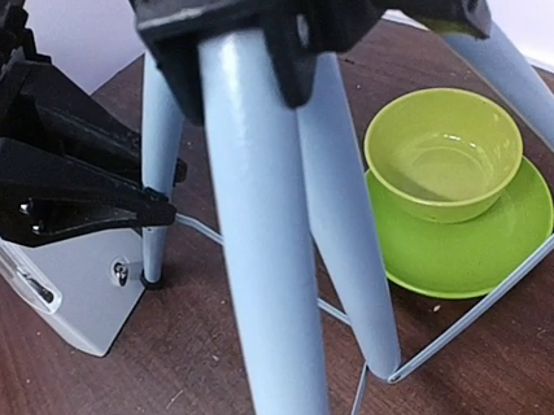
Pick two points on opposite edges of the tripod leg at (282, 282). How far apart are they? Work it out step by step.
Actual size ≈ 1.3 cm
Edge pixels: (231, 289), (314, 278)
Size in pixels = √((314 - 231)² + (289 - 278)²) = 84 px
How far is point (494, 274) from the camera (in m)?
0.273
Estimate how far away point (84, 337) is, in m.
0.312
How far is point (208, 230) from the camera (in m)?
0.374
